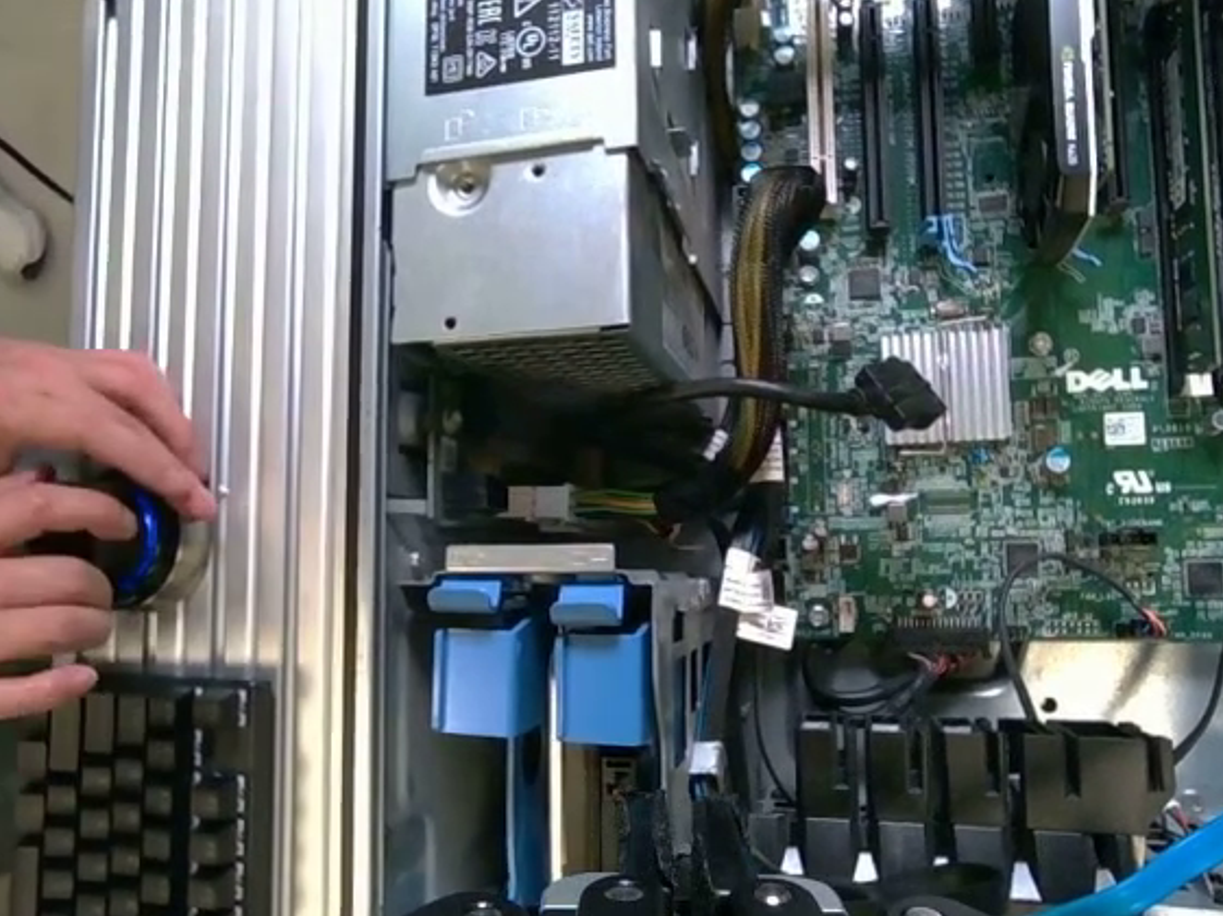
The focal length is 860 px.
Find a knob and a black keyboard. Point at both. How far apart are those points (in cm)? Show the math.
Knob: at (153, 565), depth ≈ 40.4 cm
Black keyboard: at (142, 860), depth ≈ 38.2 cm
Offset in the image plane ≈ 13.1 cm
Depth offset = 40.4 − 38.2 = 2.2 cm
Distance = √(offset in the image plane² + depth offset²) = √(13.1² + 2.2²) = 13.3 cm
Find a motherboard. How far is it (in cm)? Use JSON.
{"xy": [1112, 352], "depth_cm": 31.0}
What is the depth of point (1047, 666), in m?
0.319
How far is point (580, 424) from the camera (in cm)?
32.1
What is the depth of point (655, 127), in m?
0.227
